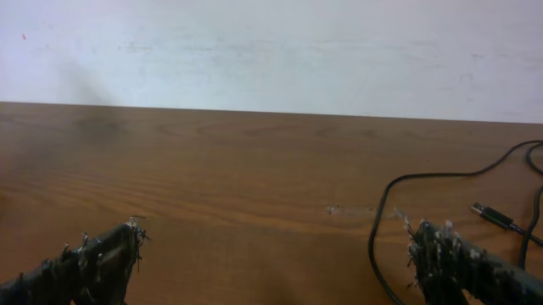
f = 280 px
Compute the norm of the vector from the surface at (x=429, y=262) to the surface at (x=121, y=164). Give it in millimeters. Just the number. 481
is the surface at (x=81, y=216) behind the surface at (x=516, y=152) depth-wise Nope.
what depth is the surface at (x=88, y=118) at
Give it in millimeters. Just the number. 635
